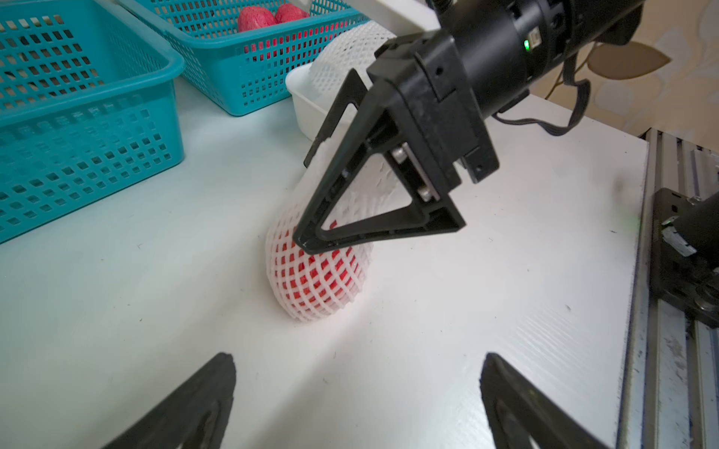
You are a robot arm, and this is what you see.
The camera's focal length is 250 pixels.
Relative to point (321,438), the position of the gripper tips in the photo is higher.
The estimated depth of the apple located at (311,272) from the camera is 175 mm.
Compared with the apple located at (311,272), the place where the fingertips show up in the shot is lower.
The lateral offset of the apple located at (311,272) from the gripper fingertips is 32 mm left.
